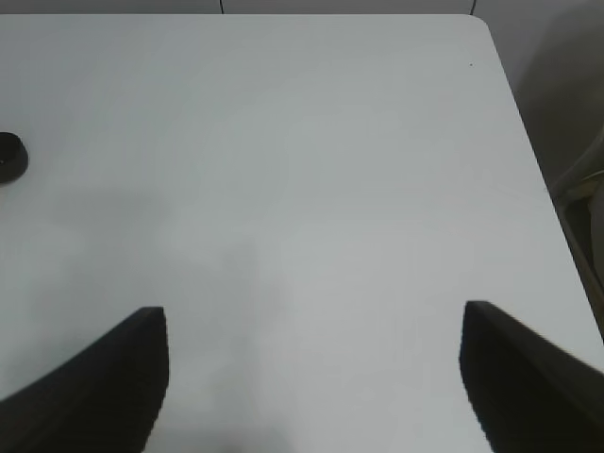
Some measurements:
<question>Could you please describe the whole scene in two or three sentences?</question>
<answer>A smooth, pale grey tabletop fills most of the view and is almost empty. A small black rounded item is partly visible at the left edge, and the two dark fingers of the gripper show at the bottom. Beyond the right side of the tabletop there is a darker, unclear background.</answer>
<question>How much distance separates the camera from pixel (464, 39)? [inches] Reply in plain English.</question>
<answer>The depth is 22.8 in.</answer>
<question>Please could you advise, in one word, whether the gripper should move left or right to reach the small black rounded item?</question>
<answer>Left</answer>
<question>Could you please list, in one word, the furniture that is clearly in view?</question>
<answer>Table</answer>
